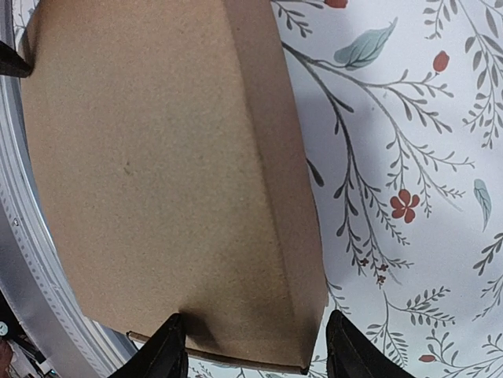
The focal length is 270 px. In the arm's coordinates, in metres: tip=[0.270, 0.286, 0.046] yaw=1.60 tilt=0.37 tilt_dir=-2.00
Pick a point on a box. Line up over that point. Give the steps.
Box: at (163, 130)
Spot straight below the gripper: (256, 326)
Offset right in the picture ≈ -0.023 m
Offset up in the picture ≈ 0.073 m
Picture right, in the arm's axes = (cos(yaw), sin(yaw)) = (cos(1.60), sin(1.60)) = (-0.029, 1.000)
Picture up, in the arm's axes = (-sin(yaw), cos(yaw)) = (-1.000, -0.029)
Move = offset right × picture right + offset up × picture up = -0.023 × (-0.029, 1.000) + 0.073 × (-1.000, -0.029) = (-0.072, -0.025) m
New position = tip + move = (0.270, 0.286) + (-0.072, -0.025) = (0.198, 0.261) m
Length of the move = √((-0.072)² + (-0.025)²) = 0.076 m
Already lined up (within 0.02 m)? 0.076 ≥ 0.02, so no
